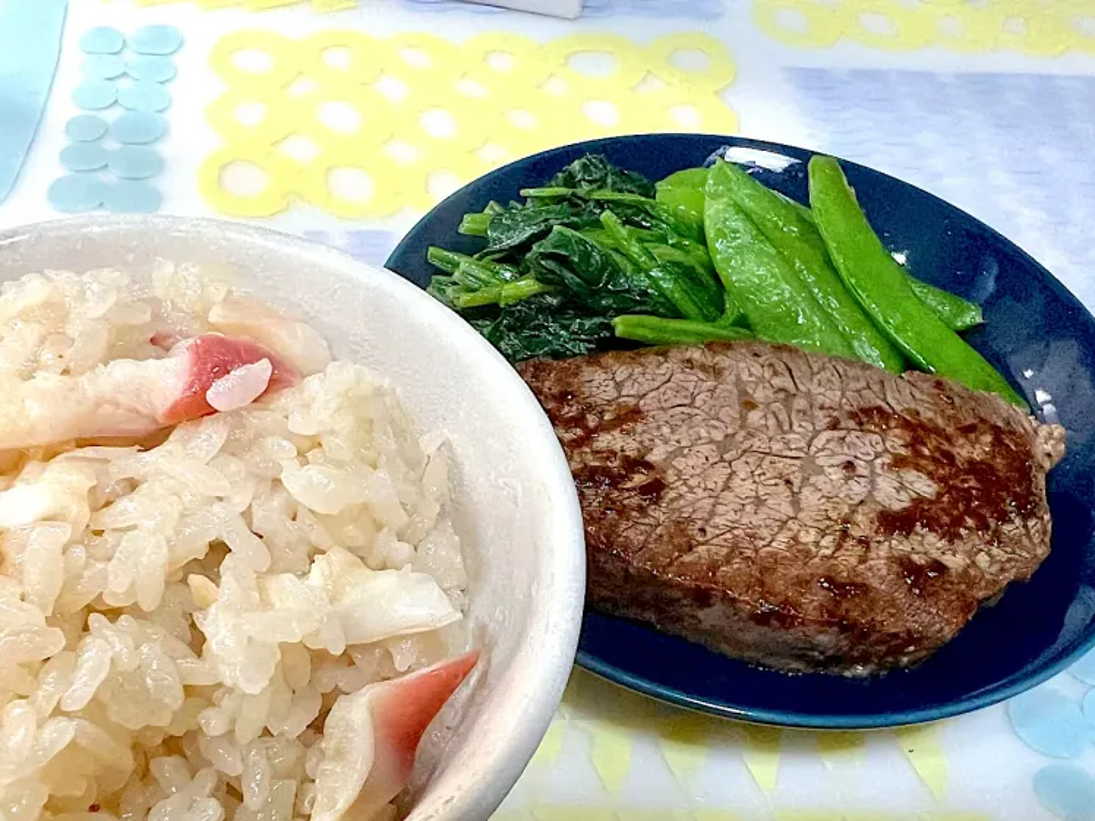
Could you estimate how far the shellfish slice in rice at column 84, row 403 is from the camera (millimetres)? 206 mm
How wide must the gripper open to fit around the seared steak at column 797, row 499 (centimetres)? 6.5 cm
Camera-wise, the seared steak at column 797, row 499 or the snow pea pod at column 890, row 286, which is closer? the seared steak
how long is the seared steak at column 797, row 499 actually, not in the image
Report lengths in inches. 4.1 in
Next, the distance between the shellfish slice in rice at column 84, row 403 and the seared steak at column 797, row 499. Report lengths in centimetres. 15.4 cm
